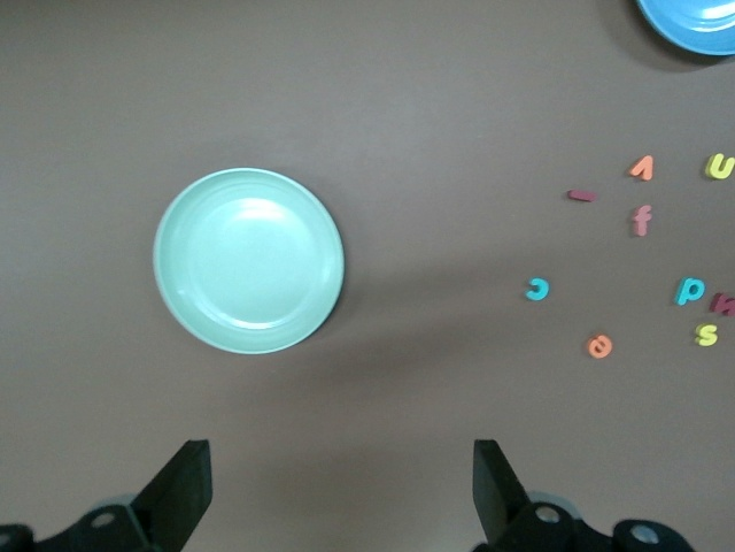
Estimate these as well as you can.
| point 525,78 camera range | 46.4 centimetres |
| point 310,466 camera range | 53.2 centimetres |
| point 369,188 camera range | 48.0 centimetres |
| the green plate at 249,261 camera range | 48.4 centimetres |
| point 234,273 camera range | 48.5 centimetres |
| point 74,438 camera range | 52.4 centimetres |
